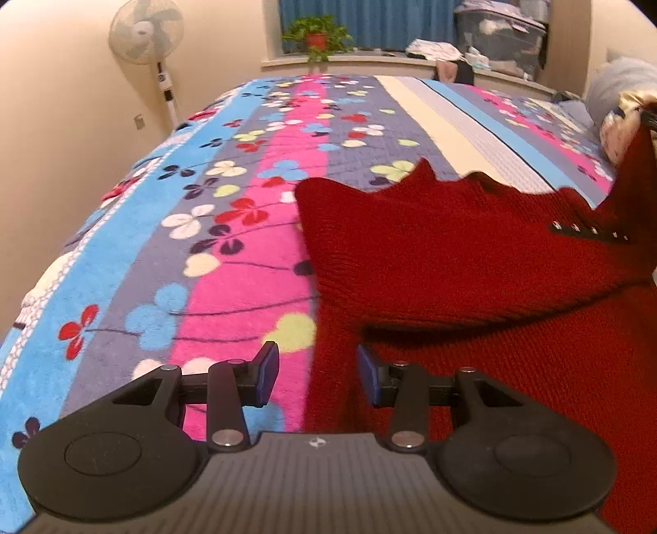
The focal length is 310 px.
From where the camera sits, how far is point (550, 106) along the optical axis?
3.473 ft

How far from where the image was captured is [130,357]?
219 mm

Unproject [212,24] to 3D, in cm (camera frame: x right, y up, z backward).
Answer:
(-63.5, 147.4, -125.7)

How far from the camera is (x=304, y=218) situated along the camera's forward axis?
0.947ft

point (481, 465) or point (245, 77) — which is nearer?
point (481, 465)

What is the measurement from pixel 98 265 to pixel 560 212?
0.606 m

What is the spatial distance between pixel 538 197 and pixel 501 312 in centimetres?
25.3

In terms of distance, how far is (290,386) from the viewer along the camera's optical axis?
20.6 centimetres

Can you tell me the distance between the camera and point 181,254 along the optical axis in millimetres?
317

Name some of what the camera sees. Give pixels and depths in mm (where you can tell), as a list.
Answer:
- flowered bedspread (230, 229): 346 mm
- standing fan (146, 32)
- potted plant (316, 37): 1502 mm
- pillow (616, 86)
- red knitted garment (472, 263): 251 mm

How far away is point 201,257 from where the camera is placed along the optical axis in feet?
1.022

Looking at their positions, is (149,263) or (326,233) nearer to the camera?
(326,233)

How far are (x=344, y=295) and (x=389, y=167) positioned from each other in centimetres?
30.1

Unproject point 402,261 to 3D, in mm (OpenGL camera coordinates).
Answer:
(69, 12, -252)

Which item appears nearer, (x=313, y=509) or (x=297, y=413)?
(x=313, y=509)

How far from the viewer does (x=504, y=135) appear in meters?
0.615

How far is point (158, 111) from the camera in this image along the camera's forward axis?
153.1 cm

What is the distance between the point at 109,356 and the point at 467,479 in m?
0.280
